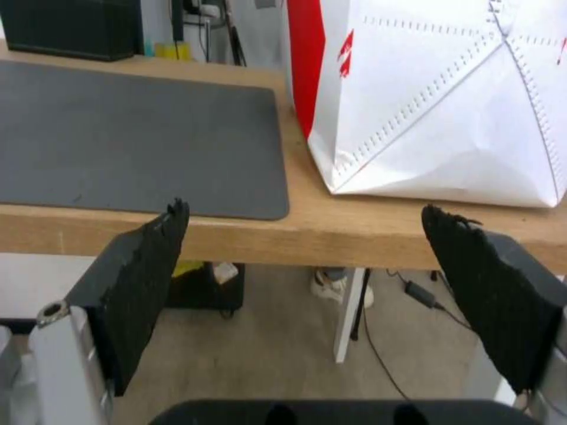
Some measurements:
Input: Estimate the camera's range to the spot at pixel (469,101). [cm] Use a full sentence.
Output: The spot at pixel (469,101) lies at roughly 19.5 cm from the camera.
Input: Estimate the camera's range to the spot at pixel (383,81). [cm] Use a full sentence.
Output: The spot at pixel (383,81) lies at roughly 19.6 cm from the camera.
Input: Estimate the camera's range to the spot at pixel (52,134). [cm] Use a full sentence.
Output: The spot at pixel (52,134) lies at roughly 26.8 cm from the camera.
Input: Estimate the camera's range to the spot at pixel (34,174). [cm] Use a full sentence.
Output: The spot at pixel (34,174) lies at roughly 21.6 cm from the camera.
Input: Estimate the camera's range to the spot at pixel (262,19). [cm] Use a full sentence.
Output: The spot at pixel (262,19) lies at roughly 249.0 cm from the camera.
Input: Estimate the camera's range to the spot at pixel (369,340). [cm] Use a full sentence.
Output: The spot at pixel (369,340) lies at roughly 116.2 cm from the camera.
